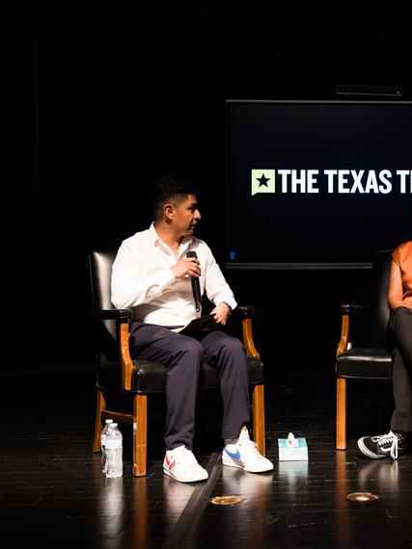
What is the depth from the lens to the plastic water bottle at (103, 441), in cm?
339.3
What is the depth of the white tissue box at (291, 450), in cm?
369.1
